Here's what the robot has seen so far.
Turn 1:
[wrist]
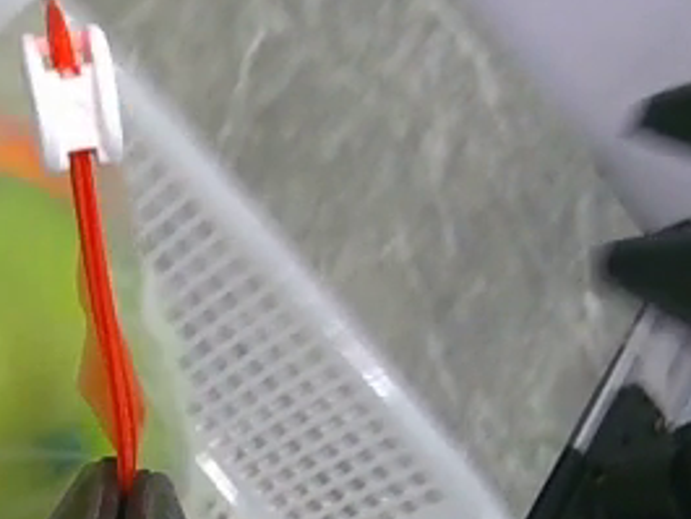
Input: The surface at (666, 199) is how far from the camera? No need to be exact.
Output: 34 inches or so.
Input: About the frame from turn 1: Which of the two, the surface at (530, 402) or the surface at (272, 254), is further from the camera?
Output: Probably the surface at (530, 402).
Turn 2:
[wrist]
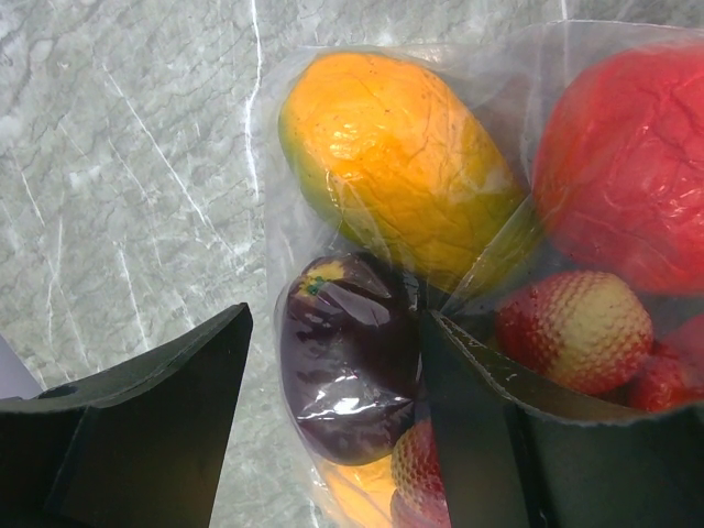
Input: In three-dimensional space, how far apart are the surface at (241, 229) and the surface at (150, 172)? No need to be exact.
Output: I'd say 2 inches.
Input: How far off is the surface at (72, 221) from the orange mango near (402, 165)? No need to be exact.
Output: Looks like 8 inches.
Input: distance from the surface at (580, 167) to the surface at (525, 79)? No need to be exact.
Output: ~3 inches
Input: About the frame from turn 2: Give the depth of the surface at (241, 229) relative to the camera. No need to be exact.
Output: It's about 9 inches away.
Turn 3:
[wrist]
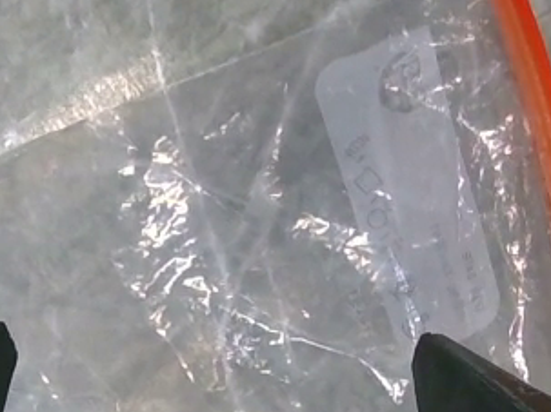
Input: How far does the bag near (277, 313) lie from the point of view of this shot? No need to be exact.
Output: It's 13 inches away.
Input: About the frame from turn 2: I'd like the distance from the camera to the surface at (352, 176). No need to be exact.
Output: Somewhere near 5 inches.
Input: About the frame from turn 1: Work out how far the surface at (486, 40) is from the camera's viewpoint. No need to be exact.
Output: Maybe 31 inches.
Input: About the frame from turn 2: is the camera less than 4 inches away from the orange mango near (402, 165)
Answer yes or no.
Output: no
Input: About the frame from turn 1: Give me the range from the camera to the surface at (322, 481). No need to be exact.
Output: Depth: 20 inches.
